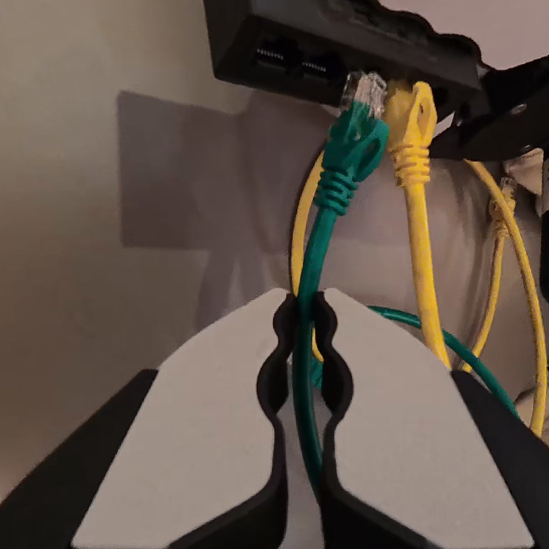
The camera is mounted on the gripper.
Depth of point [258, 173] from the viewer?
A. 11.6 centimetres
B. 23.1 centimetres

B. 23.1 centimetres

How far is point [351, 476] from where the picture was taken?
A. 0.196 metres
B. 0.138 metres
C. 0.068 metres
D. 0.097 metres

C. 0.068 metres

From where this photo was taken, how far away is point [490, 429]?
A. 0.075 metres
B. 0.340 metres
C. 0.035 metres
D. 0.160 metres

A. 0.075 metres

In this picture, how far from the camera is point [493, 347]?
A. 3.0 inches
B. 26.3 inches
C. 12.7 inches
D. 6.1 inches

C. 12.7 inches

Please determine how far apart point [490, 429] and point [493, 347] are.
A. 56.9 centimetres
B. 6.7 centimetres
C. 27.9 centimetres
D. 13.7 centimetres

C. 27.9 centimetres

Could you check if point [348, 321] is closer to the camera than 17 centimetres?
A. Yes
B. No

A. Yes

